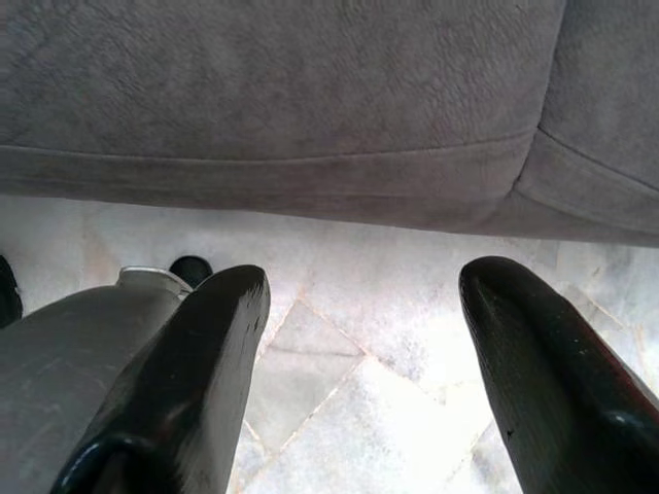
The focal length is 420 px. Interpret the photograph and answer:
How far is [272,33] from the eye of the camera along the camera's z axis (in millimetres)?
192

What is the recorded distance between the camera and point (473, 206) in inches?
13.19

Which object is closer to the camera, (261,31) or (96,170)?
(261,31)

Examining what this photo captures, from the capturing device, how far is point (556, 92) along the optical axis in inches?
9.58

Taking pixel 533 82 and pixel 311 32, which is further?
pixel 533 82

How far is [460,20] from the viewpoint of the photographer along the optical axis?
0.676 feet

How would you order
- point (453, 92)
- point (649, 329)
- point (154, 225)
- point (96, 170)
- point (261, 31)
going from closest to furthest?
1. point (261, 31)
2. point (453, 92)
3. point (96, 170)
4. point (154, 225)
5. point (649, 329)

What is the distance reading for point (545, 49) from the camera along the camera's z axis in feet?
0.754

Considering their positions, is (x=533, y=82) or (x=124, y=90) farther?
(x=533, y=82)

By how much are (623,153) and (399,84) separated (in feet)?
0.546

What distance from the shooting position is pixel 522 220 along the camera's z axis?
1.163ft

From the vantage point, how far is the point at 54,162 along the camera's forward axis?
0.250 m

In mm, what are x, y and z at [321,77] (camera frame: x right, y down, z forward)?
(-4, -81, 208)

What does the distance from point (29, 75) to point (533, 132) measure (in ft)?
0.896

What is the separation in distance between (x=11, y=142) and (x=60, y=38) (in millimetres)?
83

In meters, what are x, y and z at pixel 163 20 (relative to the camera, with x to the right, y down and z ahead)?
(-0.074, -0.096, 0.182)

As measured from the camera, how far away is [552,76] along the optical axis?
239mm

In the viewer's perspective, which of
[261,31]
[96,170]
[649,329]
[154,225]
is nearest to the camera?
[261,31]

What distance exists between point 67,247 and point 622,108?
0.638 m

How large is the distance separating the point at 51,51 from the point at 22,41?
1.1cm

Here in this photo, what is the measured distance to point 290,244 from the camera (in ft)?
2.042

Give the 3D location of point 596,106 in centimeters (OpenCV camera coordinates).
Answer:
(16.0, -8.0, 24.8)

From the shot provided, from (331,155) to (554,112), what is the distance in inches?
5.41
